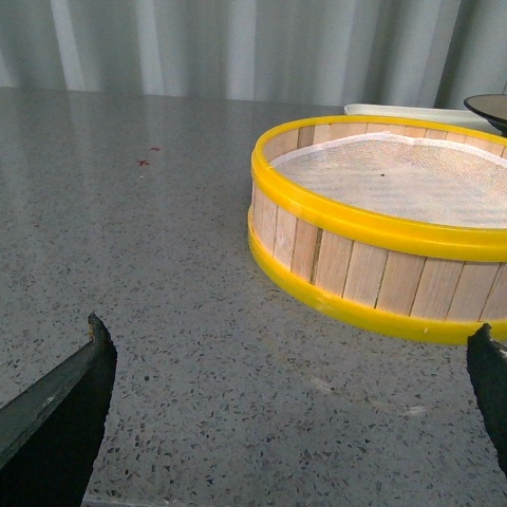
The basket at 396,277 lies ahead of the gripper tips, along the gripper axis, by 9.9 cm.
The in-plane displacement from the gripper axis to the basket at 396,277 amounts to 6.4 cm to the right and 4.2 cm down.
